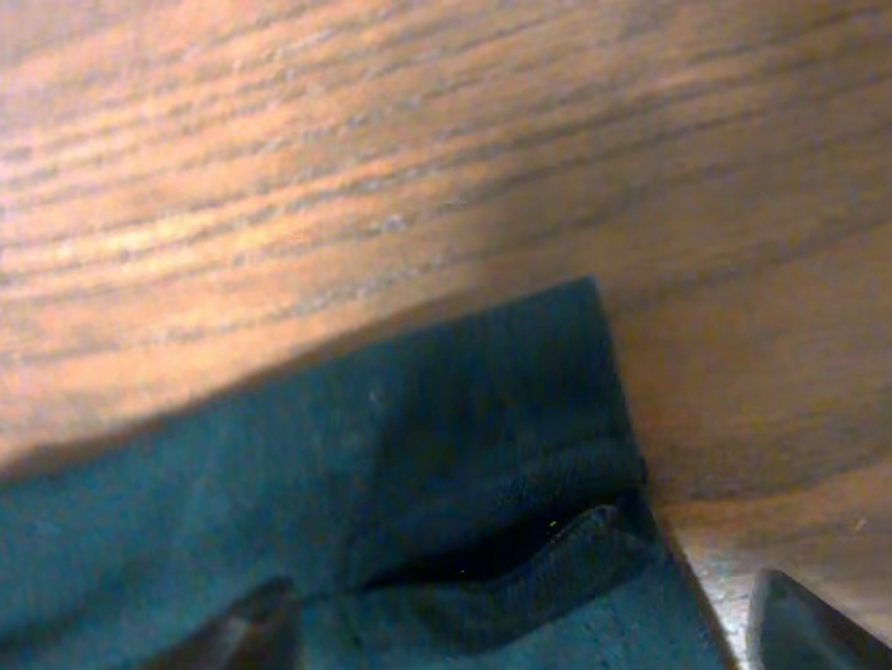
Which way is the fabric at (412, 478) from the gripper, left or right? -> Confirmed: left.
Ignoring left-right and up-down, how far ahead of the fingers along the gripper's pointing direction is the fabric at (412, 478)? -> It's 3.9 centimeters.
